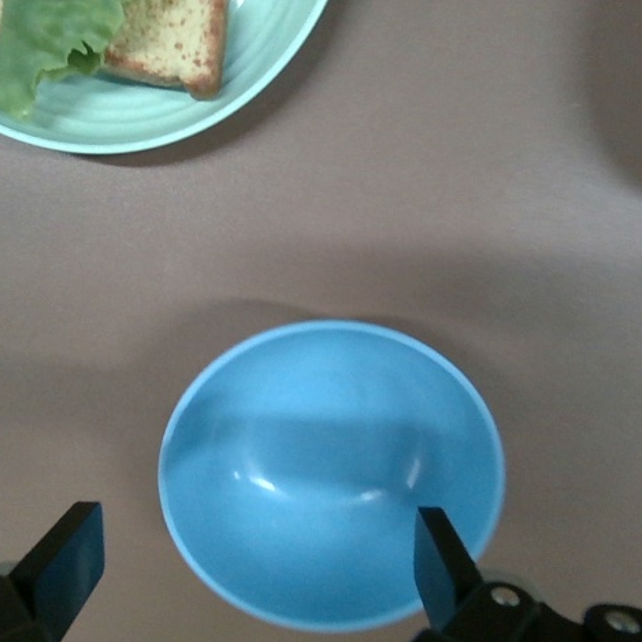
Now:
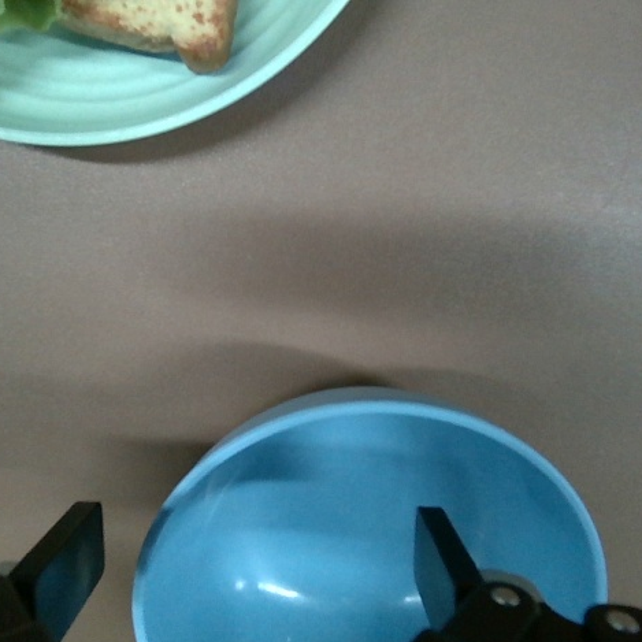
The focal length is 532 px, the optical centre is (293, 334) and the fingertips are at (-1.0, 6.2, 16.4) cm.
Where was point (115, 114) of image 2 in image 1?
[139, 130]
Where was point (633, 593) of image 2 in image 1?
[528, 501]
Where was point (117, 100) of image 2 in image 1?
[140, 121]
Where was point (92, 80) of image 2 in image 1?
[123, 107]
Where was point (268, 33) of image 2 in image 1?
[248, 69]
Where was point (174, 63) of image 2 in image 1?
[181, 93]
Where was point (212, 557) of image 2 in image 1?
[214, 462]
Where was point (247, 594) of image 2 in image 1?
[242, 486]
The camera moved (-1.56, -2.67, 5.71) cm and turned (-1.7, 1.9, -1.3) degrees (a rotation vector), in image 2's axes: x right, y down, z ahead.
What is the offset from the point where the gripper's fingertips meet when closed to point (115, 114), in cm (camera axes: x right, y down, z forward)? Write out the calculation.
Match in image 1: (139, 130)
Lens distortion: small
With the camera's turn undone = (139, 130) rotated by (1.7, -1.9, 1.3) degrees = (123, 106)
Disparity in x = 123 - 115 = 8 px, too small to triangulate
Estimated depth ~ 15.3 cm
Right of the camera = (x - centre x) * depth / focal length = (115 - 293) * 15.3 / 532 = -5.1 cm
Down from the camera = (y - centre y) * depth / focal length = (114 - 334) * 15.3 / 532 = -6.3 cm
Offset = (right, down, depth) - fingertips = (-5.1, -6.3, 15.3) - (-1.0, 6.2, 16.4) = (-4.1, -12.5, -1.1) cm
Is that point where the fingertips would close? no
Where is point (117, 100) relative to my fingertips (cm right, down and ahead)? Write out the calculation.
Match in image 1: (140, 121)
Lens distortion: small
With the camera's turn undone = (140, 121) rotated by (1.7, -1.9, 1.3) degrees = (124, 96)
Disparity in x = 124 - 117 = 7 px, too small to triangulate
Estimated depth ~ 15.7 cm
Right of the camera = (x - centre x) * depth / focal length = (117 - 293) * 15.7 / 532 = -5.2 cm
Down from the camera = (y - centre y) * depth / focal length = (100 - 334) * 15.7 / 532 = -6.9 cm
Offset = (right, down, depth) - fingertips = (-5.2, -6.9, 15.7) - (-1.0, 6.2, 16.4) = (-4.2, -13.1, -0.7) cm
Is that point where the fingertips would close? no
